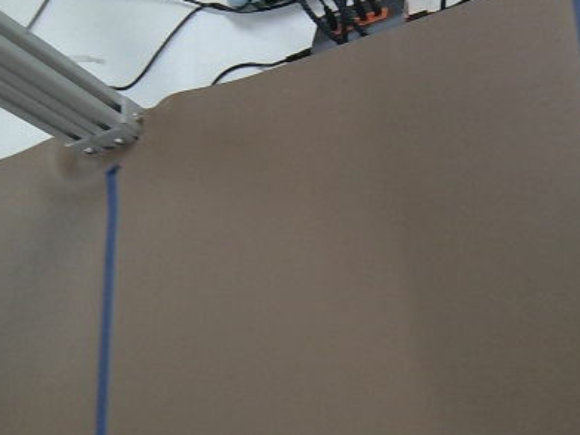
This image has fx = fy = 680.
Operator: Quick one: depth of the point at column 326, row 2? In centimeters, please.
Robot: About 72.5 centimeters.
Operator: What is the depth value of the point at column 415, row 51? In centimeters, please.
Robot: About 52.9 centimeters.
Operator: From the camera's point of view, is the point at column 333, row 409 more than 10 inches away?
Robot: Yes.
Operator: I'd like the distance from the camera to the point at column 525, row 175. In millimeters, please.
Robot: About 450 millimeters.
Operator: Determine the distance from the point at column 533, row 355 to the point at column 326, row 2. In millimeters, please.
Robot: About 456 millimeters.
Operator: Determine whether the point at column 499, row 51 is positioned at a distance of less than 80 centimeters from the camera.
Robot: Yes.
